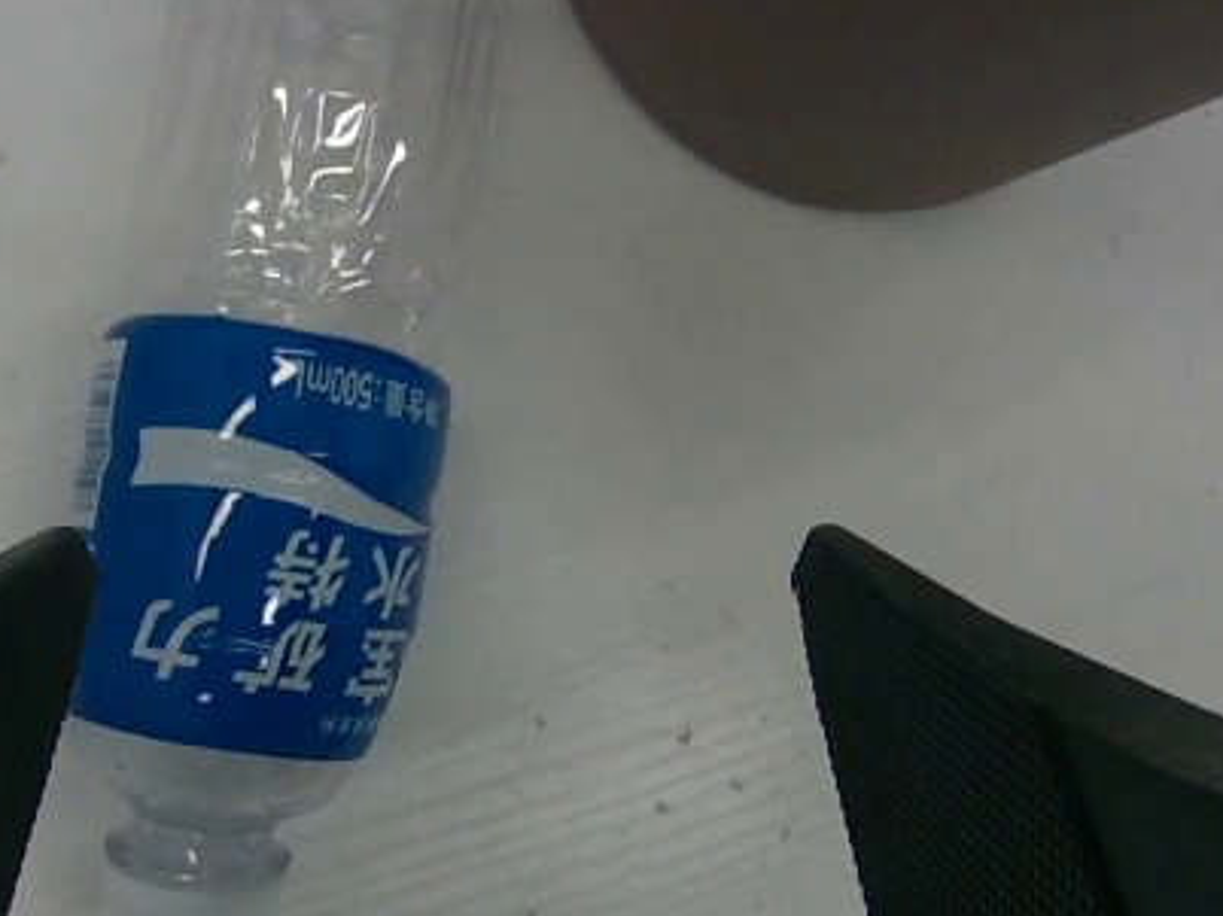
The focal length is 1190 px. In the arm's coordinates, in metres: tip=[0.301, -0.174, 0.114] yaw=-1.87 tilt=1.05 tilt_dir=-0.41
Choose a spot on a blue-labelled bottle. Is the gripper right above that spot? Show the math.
Blue-labelled bottle: at (266, 543)
Going straight down, the gripper lands at: (381, 621)
Offset right in the picture ≈ -0.019 m
Offset up in the picture ≈ 0.012 m
Picture right, in the arm's axes = (cos(yaw), sin(yaw)) = (cos(-1.87), sin(-1.87)) = (-0.295, -0.956)
Picture up, in the arm's axes = (-sin(yaw), cos(yaw)) = (0.956, -0.295)
Move = offset right × picture right + offset up × picture up = -0.019 × (-0.295, -0.956) + 0.012 × (0.956, -0.295) = (0.017, 0.015) m
Target = tip + move = (0.301, -0.174) + (0.017, 0.015) = (0.318, -0.159) m
Distance to move = √(0.017² + 0.015²) = 0.023 m
Lined up (within 0.02 m)? 0.023 ≥ 0.02, so no
